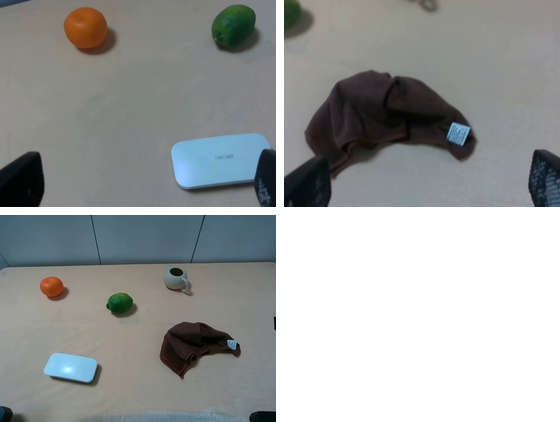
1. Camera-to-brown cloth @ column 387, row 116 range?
350mm.
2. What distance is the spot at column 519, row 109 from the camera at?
381mm.
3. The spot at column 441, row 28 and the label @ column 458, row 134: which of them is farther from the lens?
The spot at column 441, row 28.
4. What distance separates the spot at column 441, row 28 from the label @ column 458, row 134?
185mm.
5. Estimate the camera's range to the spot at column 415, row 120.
363mm.
